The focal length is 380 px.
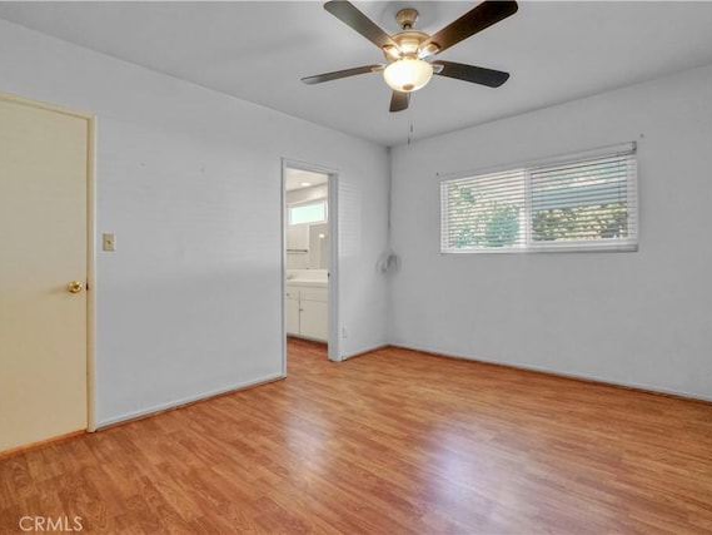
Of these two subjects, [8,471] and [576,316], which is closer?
[8,471]

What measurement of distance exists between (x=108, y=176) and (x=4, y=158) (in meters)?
0.52

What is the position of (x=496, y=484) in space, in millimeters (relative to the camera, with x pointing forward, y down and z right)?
(1884, 1078, 698)

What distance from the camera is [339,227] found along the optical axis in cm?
425

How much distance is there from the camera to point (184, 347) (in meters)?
2.98

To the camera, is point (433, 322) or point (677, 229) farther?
point (433, 322)

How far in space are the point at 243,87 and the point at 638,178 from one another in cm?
336

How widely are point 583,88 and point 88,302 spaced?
415 cm

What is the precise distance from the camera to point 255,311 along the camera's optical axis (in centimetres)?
348

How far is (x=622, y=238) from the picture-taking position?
10.6ft

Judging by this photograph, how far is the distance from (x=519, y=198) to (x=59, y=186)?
12.6 ft

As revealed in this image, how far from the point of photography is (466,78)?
7.62 feet

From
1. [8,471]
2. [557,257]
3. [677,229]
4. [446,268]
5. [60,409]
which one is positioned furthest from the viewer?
[446,268]

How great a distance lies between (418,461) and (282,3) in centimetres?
265

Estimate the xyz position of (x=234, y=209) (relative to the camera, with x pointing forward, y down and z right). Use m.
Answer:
(3.30, -0.50, -1.06)

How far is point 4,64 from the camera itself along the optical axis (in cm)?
221

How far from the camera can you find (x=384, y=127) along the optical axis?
412 cm

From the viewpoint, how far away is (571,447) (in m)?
2.24

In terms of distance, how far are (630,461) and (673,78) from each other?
2888mm

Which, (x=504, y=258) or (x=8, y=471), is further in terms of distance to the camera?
(x=504, y=258)

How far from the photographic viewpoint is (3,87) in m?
2.21

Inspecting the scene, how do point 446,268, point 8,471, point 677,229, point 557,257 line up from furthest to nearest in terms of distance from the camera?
point 446,268 > point 557,257 > point 677,229 > point 8,471

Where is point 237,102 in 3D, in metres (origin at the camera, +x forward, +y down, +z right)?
(3.32, -1.44, -1.04)
